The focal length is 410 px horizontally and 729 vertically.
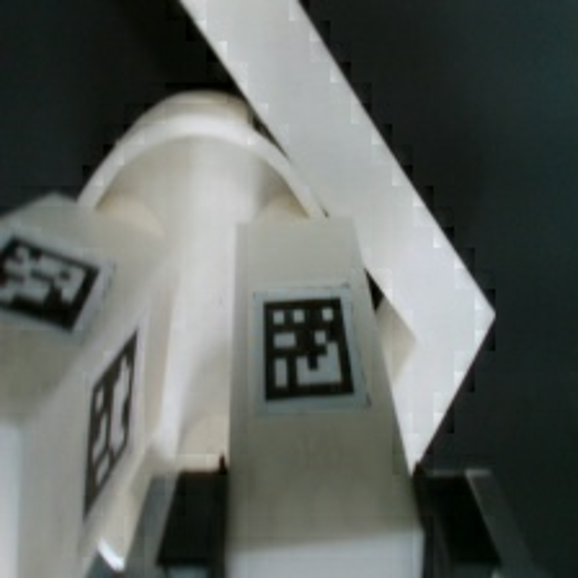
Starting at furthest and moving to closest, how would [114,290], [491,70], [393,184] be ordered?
1. [491,70]
2. [393,184]
3. [114,290]

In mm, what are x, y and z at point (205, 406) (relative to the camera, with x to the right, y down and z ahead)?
(-35, 27, 160)

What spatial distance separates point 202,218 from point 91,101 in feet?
0.143

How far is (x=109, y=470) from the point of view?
10.5 centimetres

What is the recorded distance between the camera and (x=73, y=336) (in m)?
0.090

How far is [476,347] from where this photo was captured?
144 mm

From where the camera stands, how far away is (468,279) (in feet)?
0.455

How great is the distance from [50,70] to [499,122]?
163 mm

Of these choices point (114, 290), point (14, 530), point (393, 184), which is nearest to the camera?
point (14, 530)

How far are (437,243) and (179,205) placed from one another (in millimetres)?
88

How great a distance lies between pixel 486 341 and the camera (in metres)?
0.177

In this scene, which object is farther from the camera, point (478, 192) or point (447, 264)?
point (478, 192)

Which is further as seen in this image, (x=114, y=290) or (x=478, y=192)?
(x=478, y=192)

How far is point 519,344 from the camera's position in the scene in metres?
0.179

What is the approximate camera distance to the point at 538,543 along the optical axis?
205mm

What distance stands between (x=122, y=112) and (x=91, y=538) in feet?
0.270

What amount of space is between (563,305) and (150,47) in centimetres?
17.8

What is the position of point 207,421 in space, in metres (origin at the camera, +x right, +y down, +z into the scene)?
(-0.034, 0.030, 0.160)

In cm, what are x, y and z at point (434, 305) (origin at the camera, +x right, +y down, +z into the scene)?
(4.8, 0.4, 13.9)

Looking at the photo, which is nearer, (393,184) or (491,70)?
(393,184)

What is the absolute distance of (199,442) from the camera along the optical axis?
6.25 inches

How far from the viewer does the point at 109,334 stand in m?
0.098

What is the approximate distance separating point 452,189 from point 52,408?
142 millimetres
